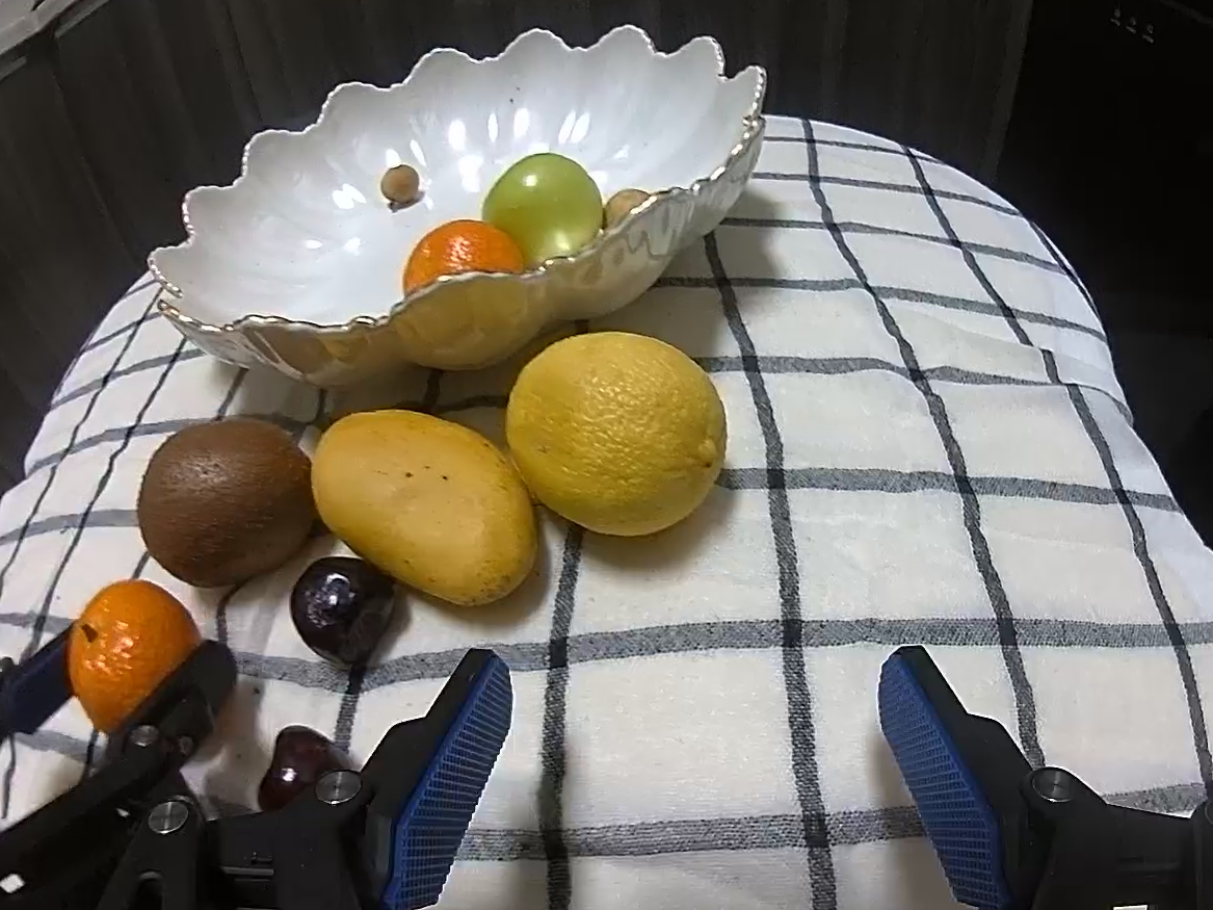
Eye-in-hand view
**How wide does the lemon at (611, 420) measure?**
58 mm

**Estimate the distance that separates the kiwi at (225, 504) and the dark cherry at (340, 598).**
48 mm

